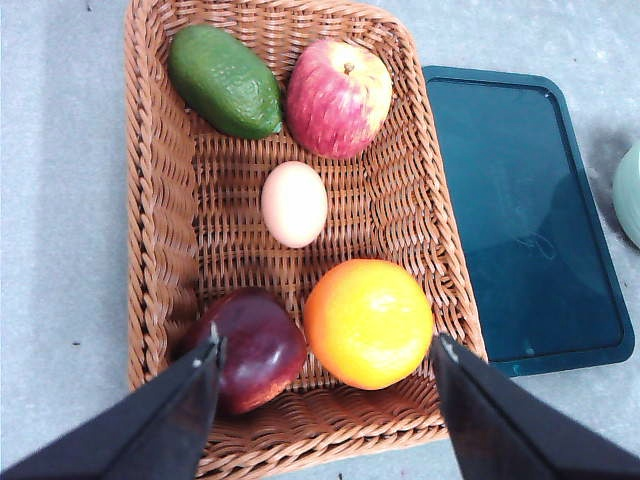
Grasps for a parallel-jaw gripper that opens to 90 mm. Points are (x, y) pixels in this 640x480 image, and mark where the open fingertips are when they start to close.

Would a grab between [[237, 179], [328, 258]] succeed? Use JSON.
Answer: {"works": true}

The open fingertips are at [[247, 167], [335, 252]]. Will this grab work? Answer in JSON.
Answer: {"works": true}

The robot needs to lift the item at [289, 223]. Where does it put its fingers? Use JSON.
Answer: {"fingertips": [[242, 212], [332, 213]]}

